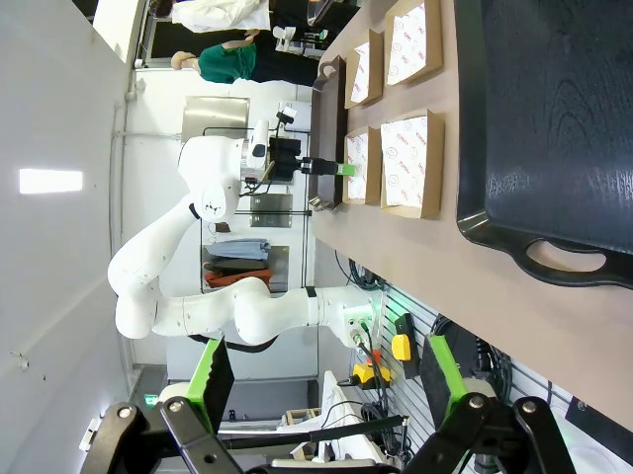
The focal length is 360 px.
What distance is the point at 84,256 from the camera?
2.92 metres

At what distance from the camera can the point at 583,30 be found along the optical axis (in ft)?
0.65

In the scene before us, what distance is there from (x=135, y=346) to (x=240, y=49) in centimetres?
382.5

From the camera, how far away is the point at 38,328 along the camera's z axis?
2007 millimetres

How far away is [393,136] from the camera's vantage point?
526mm

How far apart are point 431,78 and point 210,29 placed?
2110 mm

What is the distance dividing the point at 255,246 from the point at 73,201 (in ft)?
6.91

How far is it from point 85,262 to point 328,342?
2768 mm

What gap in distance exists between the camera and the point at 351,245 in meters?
0.79

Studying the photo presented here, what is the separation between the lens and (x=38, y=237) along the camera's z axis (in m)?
2.05

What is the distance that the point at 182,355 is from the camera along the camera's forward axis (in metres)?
4.28

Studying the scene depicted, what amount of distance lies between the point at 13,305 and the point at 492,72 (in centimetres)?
264.8

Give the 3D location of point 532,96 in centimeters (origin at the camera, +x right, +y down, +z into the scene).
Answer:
(19.5, -13.7, 27.1)

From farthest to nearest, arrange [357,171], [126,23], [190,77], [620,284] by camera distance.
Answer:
[190,77]
[126,23]
[357,171]
[620,284]

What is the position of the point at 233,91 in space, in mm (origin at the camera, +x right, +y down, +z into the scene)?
(-1050, -1853, 3968)

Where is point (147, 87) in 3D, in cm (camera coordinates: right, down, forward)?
(-212.2, -193.4, 375.4)

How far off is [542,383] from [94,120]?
12.508 feet

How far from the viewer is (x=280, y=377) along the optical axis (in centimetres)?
438.7

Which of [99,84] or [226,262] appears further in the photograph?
[226,262]

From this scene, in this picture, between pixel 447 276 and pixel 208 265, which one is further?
pixel 208 265

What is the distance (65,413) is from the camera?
223.4 cm

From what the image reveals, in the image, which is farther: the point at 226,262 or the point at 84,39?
the point at 226,262

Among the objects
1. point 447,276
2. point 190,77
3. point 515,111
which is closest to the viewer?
point 515,111
